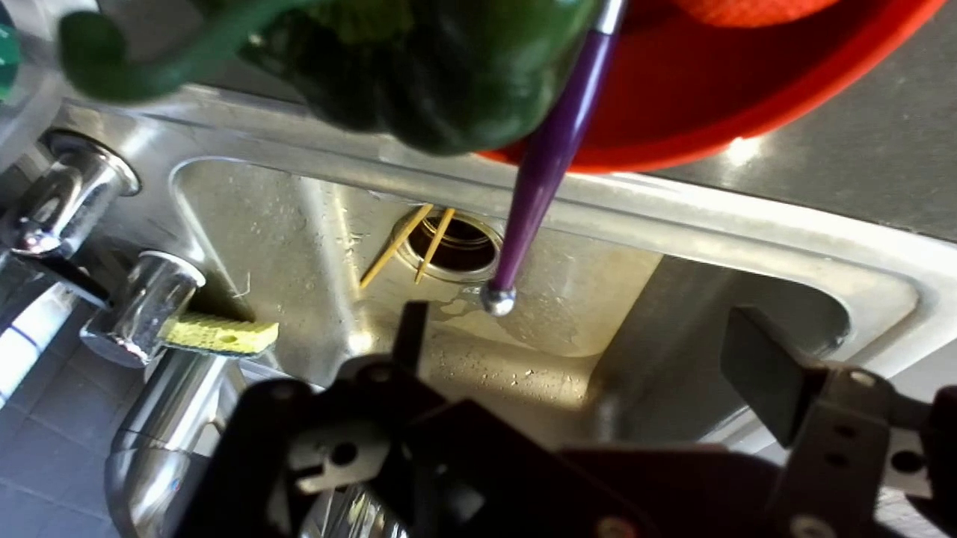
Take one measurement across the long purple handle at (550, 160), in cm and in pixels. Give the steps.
Real size ≈ 1.2 cm
Endpoints: (526, 149), (566, 168)
Size in the image = √((566 - 526)² + (168 - 149)²) = 44 px
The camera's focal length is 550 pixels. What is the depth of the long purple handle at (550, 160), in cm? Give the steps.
Distance from the camera = focal length · real size / size in the image = 550 · 1.2 / 44 = 15.0 cm
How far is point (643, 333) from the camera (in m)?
0.56
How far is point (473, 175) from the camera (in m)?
0.24
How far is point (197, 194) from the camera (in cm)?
32.5
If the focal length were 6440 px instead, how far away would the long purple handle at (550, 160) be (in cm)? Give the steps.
Distance from the camera = focal length · real size / size in the image = 6440 · 1.2 / 44 = 175.6 cm
